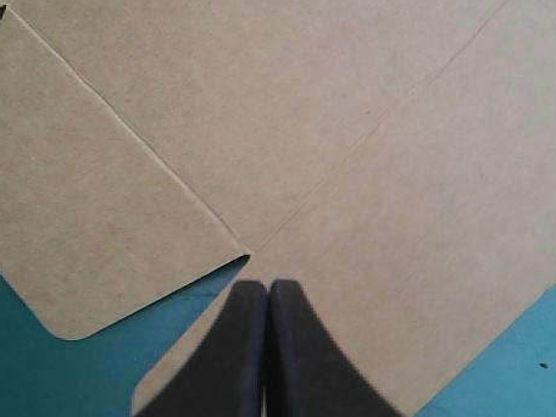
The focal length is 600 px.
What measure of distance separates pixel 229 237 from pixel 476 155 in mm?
117

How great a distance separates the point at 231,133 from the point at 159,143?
0.118ft

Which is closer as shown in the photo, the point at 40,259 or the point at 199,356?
the point at 199,356

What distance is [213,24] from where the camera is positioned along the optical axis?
0.914 feet

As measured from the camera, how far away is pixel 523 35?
25.7 centimetres

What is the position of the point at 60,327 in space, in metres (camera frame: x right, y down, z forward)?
(-0.104, 0.057, 0.292)

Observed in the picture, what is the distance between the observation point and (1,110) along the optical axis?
0.299 meters

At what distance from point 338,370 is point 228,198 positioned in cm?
20.1

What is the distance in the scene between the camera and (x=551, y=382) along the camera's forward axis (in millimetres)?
274

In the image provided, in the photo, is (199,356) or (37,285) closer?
(199,356)

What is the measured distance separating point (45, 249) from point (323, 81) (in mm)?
157

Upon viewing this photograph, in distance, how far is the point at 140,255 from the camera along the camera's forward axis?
0.290m

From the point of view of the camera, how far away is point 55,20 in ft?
0.959

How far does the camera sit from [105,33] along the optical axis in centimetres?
28.8

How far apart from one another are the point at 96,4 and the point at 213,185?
0.350 feet

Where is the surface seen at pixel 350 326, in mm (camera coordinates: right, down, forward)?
(32, 52, 271)

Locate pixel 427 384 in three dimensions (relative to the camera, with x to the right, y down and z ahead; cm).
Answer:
(6.4, 7.6, 27.1)

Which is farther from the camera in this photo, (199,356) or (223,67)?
(223,67)

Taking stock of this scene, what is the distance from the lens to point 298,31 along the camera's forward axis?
0.273 meters

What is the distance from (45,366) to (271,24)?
0.193m

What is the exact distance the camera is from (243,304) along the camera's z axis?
0.107 m
